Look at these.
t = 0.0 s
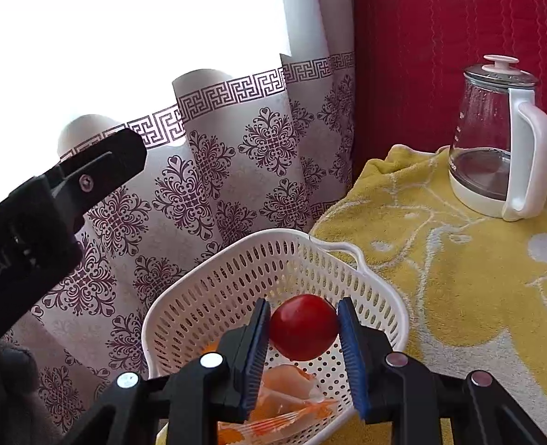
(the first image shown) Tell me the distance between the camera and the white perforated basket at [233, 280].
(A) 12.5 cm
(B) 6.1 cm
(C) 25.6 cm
C
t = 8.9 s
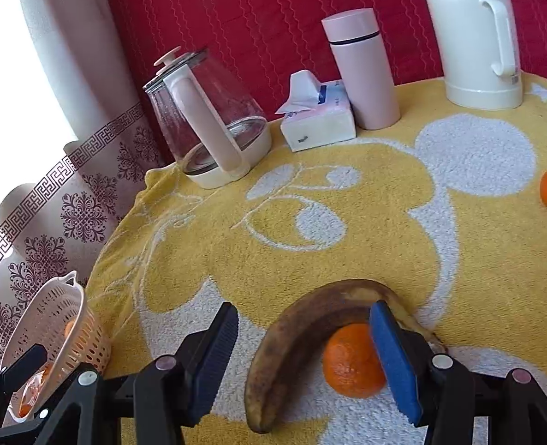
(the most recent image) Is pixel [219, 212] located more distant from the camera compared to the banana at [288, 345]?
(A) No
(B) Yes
B
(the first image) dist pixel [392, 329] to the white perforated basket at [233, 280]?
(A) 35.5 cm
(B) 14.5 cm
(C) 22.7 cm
B
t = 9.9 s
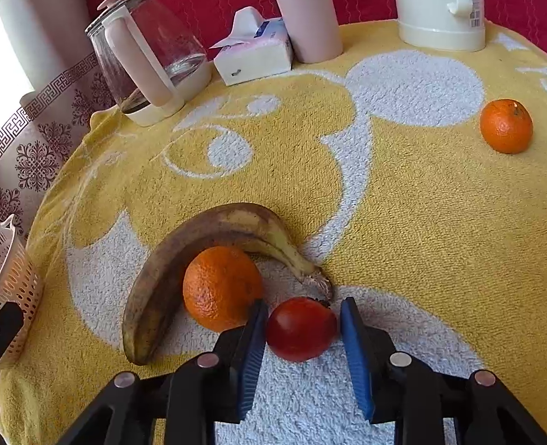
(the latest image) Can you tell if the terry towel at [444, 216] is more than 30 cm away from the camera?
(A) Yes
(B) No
B
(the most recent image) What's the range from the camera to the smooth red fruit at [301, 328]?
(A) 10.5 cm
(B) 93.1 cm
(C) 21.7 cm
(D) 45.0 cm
A
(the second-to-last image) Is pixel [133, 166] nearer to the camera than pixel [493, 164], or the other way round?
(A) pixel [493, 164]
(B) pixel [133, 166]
A
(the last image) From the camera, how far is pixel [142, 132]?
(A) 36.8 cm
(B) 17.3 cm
A
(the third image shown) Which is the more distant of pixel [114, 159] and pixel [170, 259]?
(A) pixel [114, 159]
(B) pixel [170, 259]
A
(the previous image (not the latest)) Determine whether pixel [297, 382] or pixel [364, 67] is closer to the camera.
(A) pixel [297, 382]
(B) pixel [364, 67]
A
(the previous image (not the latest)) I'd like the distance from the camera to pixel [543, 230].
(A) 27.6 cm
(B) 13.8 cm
B
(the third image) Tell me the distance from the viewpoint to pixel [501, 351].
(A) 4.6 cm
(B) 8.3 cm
B
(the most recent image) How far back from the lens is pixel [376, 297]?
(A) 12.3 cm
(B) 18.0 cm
A
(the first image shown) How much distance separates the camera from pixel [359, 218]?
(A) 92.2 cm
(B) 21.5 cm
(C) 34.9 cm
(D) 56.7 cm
C
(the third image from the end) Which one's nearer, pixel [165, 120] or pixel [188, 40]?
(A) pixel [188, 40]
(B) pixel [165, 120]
B
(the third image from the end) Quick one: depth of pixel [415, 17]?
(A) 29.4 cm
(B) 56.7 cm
B
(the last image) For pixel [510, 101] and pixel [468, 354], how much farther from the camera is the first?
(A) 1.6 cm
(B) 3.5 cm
B
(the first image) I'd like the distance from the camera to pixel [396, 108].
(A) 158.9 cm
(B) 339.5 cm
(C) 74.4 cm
C
